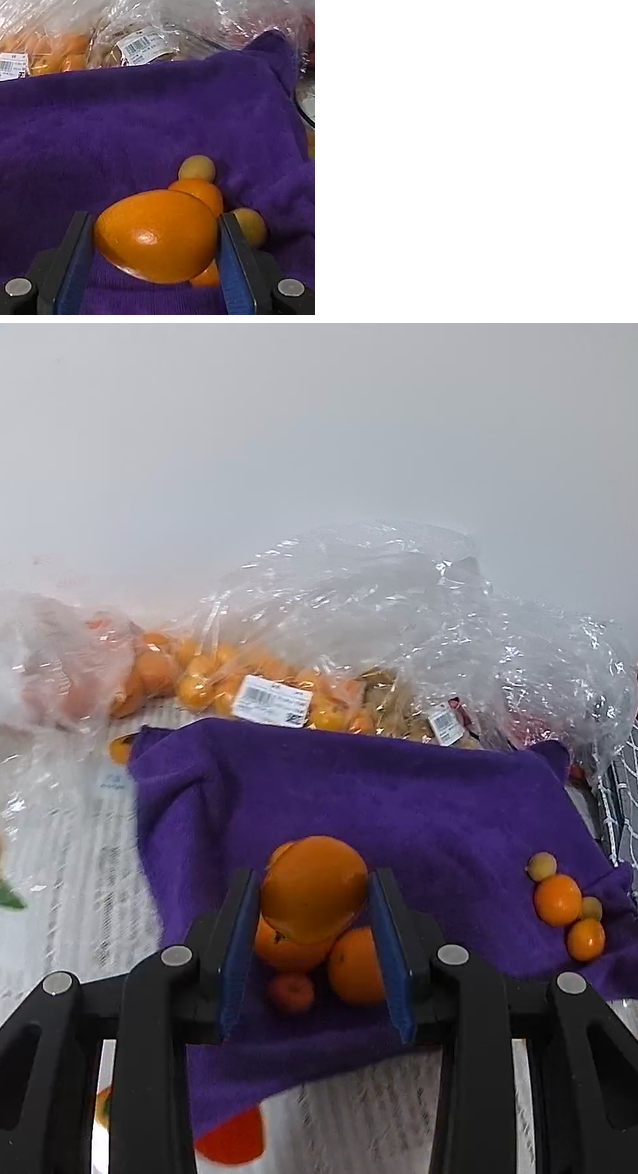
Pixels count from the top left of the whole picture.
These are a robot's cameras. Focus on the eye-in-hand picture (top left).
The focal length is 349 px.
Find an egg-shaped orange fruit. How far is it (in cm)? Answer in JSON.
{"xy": [156, 237], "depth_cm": 10.4}
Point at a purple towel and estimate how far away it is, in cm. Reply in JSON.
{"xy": [91, 122], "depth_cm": 31.4}
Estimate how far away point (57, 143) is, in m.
0.300
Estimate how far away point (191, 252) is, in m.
0.104
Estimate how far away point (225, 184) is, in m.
0.237
